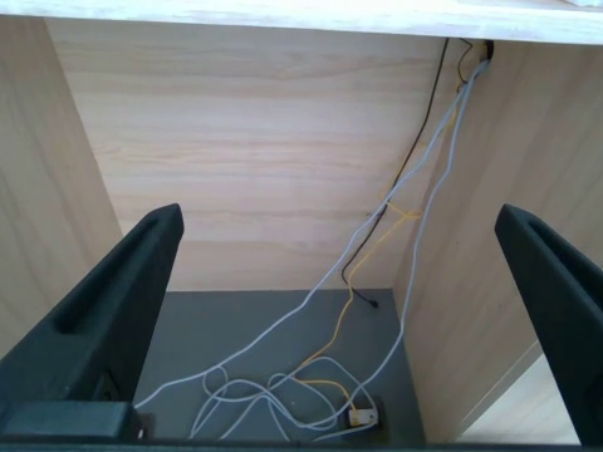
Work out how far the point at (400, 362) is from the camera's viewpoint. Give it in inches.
43.9
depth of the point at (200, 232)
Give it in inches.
41.9
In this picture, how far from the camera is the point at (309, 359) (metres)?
1.102
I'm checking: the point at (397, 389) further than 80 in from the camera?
No
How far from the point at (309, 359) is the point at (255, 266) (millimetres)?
286
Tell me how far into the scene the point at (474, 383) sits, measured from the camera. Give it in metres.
0.777
